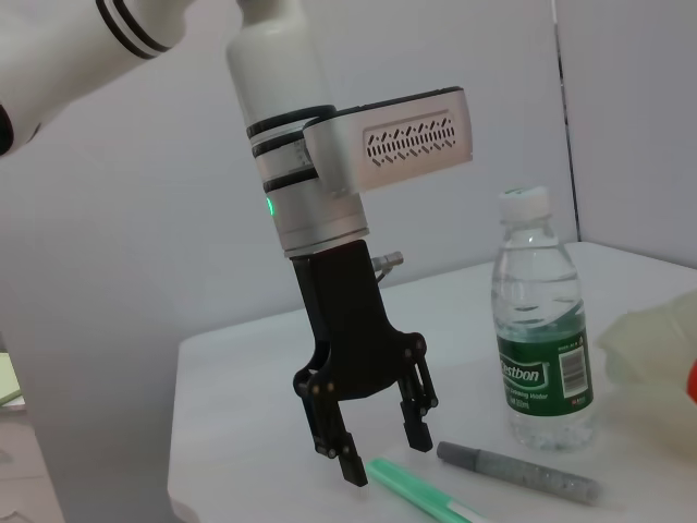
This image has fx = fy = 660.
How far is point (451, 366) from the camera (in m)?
0.63
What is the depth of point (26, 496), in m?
1.49
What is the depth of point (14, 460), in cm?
146.8
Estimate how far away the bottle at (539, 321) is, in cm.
45.5
